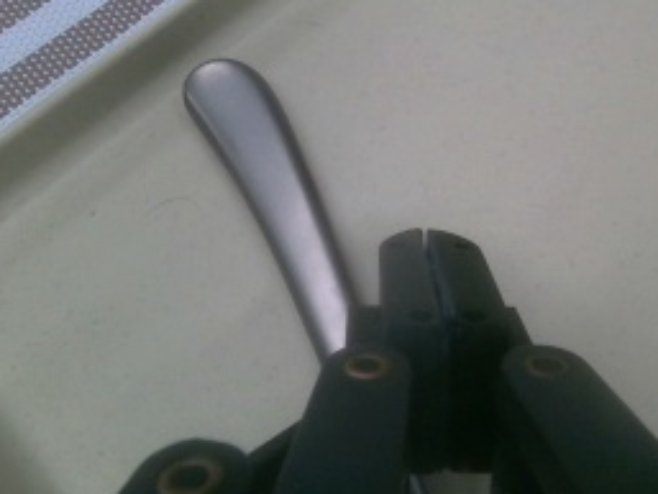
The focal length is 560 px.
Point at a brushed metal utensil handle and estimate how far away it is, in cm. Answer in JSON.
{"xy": [234, 106], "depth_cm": 12.5}
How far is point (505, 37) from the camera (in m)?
0.135
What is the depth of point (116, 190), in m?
0.123
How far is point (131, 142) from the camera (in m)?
0.126
